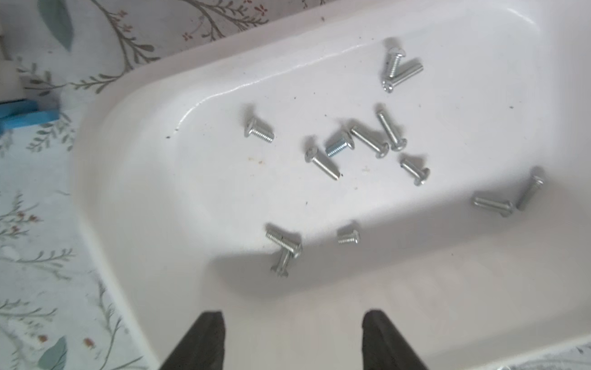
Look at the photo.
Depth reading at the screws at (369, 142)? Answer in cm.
16.8 centimeters

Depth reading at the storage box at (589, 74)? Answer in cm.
14.4 centimeters

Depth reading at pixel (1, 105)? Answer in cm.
14.7 centimeters

